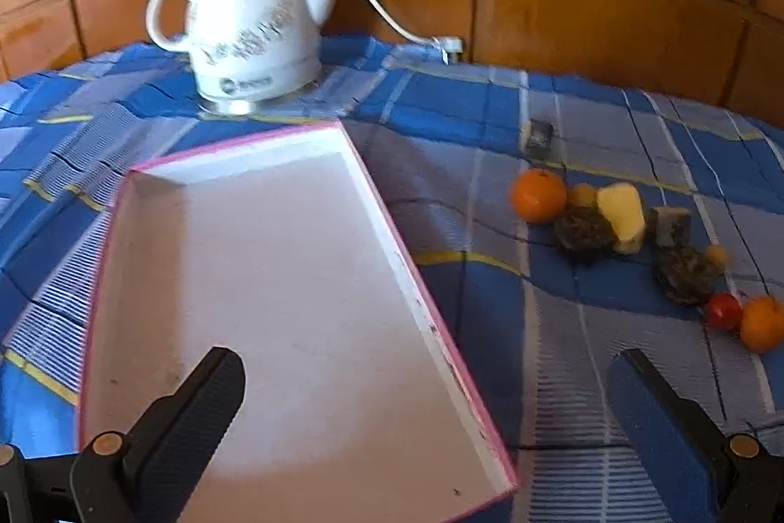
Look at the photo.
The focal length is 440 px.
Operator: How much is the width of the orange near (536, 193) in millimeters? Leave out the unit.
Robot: 39
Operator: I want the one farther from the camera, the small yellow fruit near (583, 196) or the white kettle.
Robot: white kettle
